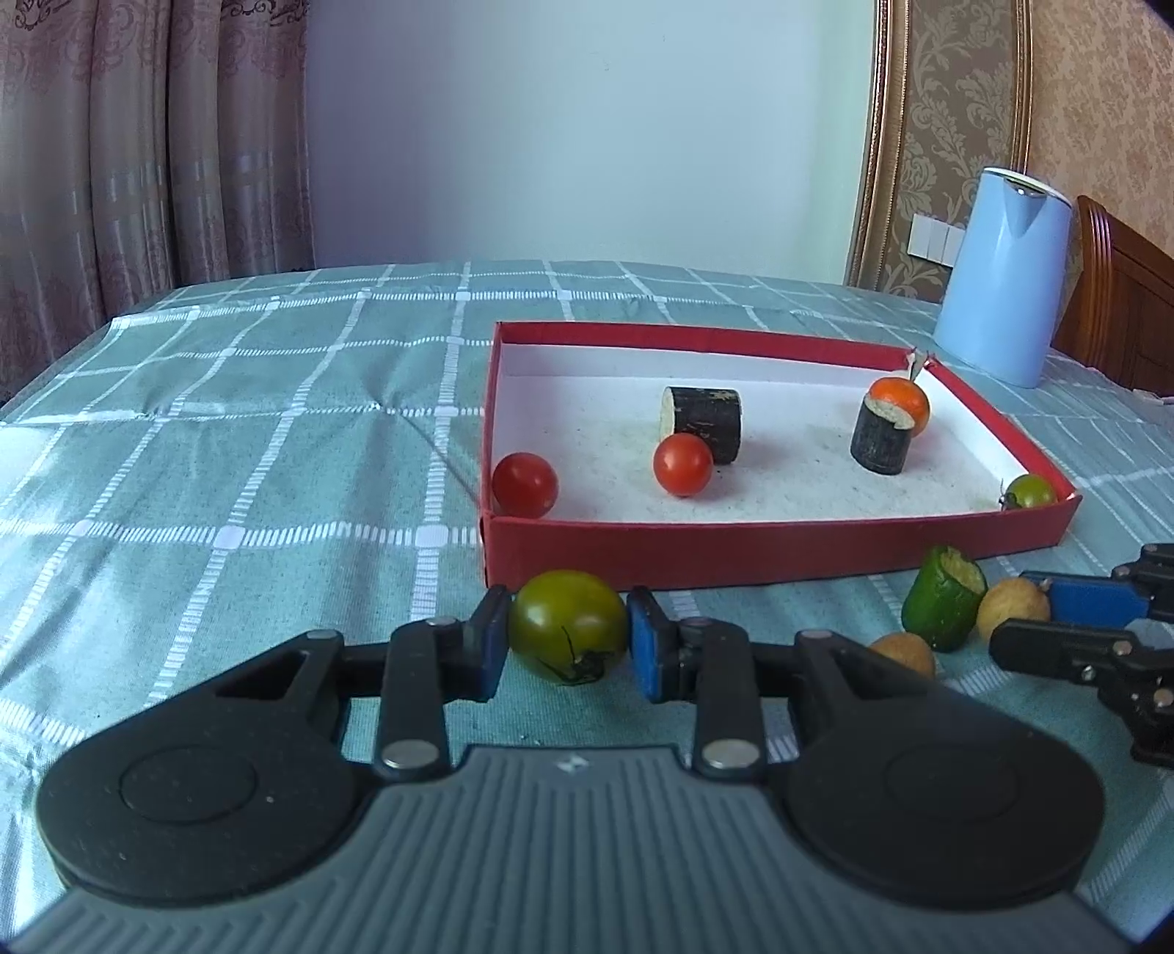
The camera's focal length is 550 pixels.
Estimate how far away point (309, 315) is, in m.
0.414
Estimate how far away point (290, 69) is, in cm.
86.9
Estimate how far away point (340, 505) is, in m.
0.214
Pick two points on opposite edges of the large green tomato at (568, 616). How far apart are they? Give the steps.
True span: about 3.0 cm
Edge pixels: (568, 570), (568, 684)
Span in pixels = 684 - 570 = 114 px
